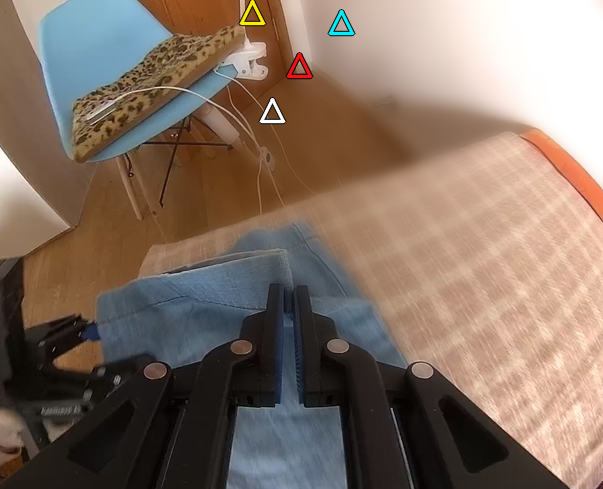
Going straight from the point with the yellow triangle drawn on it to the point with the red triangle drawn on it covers 40.9 cm.
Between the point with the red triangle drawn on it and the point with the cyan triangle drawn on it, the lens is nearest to the point with the cyan triangle drawn on it.
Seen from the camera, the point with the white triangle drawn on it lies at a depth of 109.8 cm.
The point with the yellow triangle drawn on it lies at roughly 90.2 cm from the camera.
